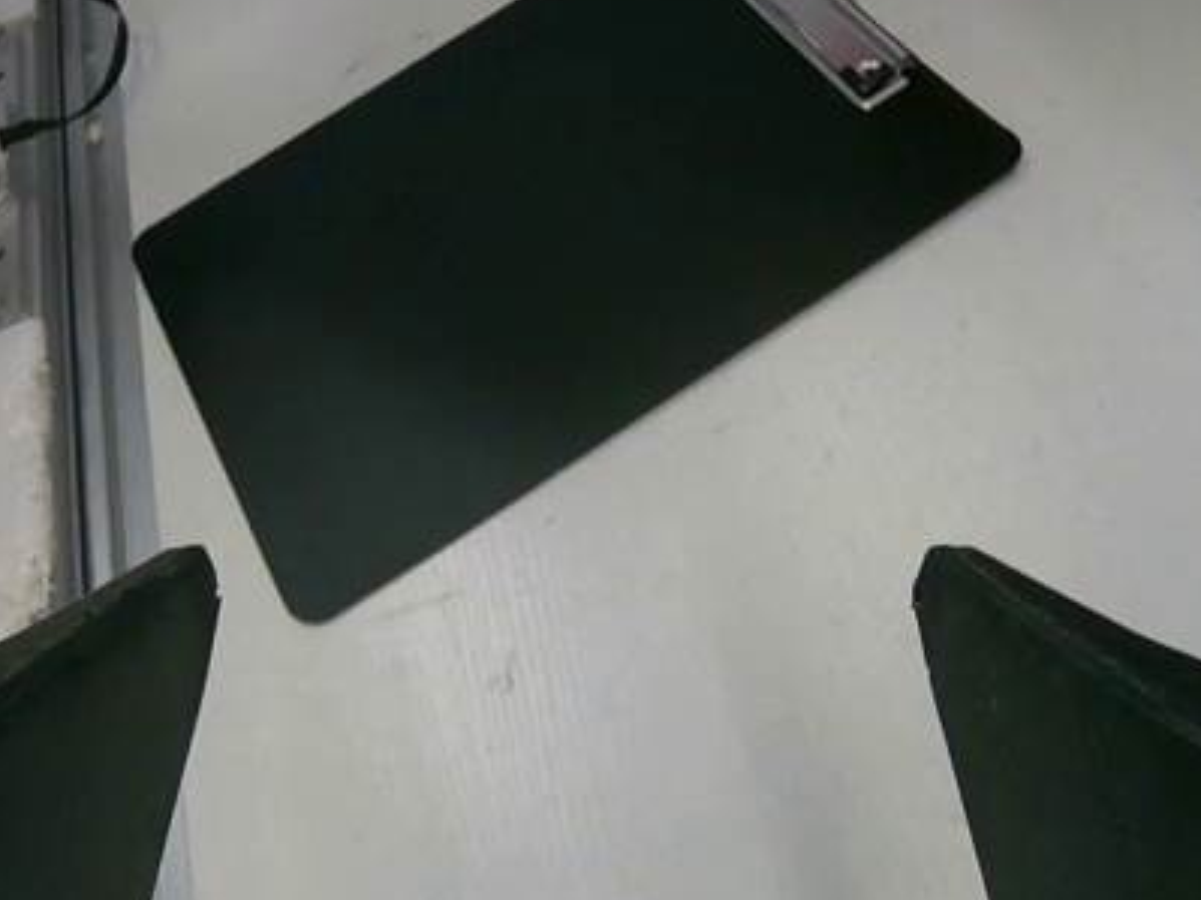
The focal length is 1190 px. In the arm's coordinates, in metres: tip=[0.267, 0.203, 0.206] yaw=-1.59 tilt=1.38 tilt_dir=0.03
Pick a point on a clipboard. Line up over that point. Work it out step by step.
Clipboard: pixel (585, 203)
Where the gripper would land: (757, 860)
Offset right in the picture ≈ -0.046 m
Offset up in the picture ≈ 0.244 m
Picture right, in the arm's axes = (cos(yaw), sin(yaw)) = (cos(-1.59), sin(-1.59)) = (-0.019, -1.000)
Picture up, in the arm's axes = (-sin(yaw), cos(yaw)) = (1.000, -0.019)
Move = offset right × picture right + offset up × picture up = -0.046 × (-0.019, -1.000) + 0.244 × (1.000, -0.019) = (0.245, 0.041) m
New position = tip + move = (0.267, 0.203) + (0.245, 0.041) = (0.512, 0.244) m
Length of the move = √(0.245² + 0.041²) = 0.248 m
Lined up before the move (within 0.02 m)? 0.248 ≥ 0.02, so no
